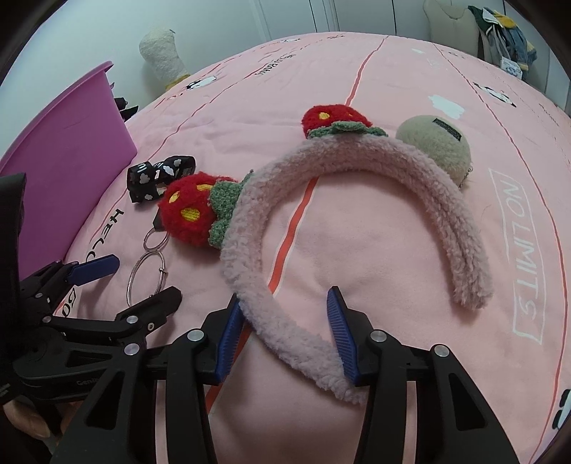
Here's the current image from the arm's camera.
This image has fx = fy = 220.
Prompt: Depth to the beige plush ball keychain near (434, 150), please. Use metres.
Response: 0.110 m

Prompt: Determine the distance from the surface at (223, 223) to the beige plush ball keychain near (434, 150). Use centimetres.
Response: 14.5 cm

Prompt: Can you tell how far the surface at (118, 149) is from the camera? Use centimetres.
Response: 25.2 cm

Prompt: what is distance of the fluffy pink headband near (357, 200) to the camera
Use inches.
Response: 5.6 in

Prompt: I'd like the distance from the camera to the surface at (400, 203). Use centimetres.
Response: 13.4 cm

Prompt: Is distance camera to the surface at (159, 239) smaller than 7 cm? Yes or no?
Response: No

